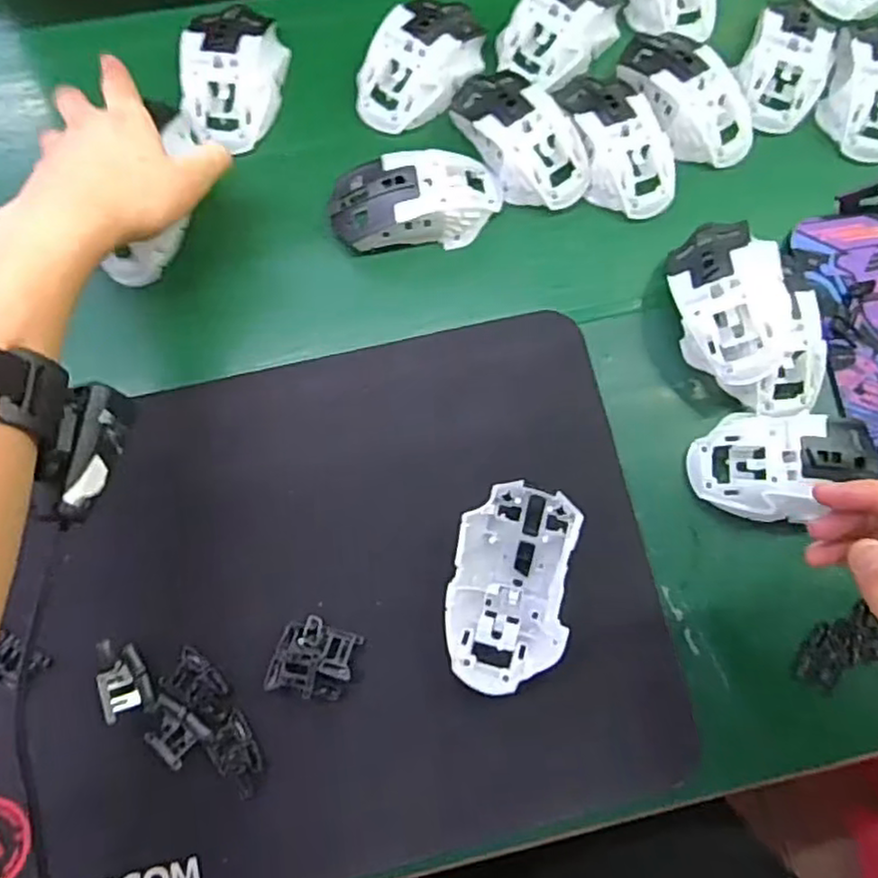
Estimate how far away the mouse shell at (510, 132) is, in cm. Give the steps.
Edges: (479, 75), (567, 208)
Real size ≈ 11.1 cm
Apparent size = √((567 - 479)² + (208 - 75)²) = 159 px
Focal length ≈ 690 px
Depth = focal length · real size / apparent size = 690 · 11.1 / 159 = 48.2 cm
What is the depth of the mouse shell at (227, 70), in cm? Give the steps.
Edges: (236, 4), (236, 155)
Real size ≈ 10.7 cm
Apparent size = 155 - 4 = 151 px
Depth = focal length · real size / apparent size = 690 · 10.7 / 151 = 48.9 cm
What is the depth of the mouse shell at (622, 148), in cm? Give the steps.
Edges: (590, 76), (635, 221)
Real size ≈ 10.6 cm
Apparent size = √((635 - 590)² + (221 - 76)²) = 152 px
Depth = focal length · real size / apparent size = 690 · 10.6 / 152 = 48.1 cm
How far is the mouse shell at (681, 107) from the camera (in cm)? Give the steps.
Edges: (639, 34), (732, 166)
Real size ≈ 11.7 cm
Apparent size = √((732 - 639)² + (166 - 34)²) = 161 px
Depth = focal length · real size / apparent size = 690 · 11.7 / 161 = 50.1 cm
